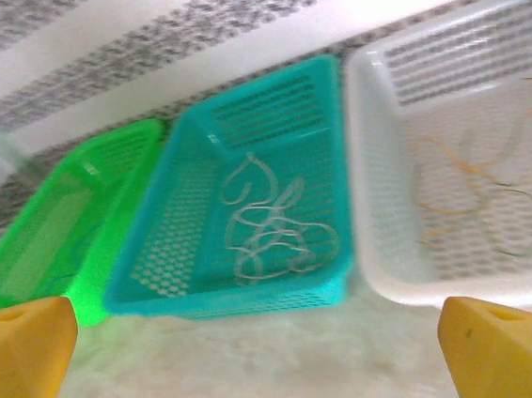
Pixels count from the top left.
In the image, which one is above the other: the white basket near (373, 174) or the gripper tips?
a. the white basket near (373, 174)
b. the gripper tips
a
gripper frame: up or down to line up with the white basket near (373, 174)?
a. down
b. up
a
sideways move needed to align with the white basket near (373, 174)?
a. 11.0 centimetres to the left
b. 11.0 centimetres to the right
b
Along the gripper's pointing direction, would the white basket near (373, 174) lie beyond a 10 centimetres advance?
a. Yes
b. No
a
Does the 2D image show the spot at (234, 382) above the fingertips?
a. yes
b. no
b
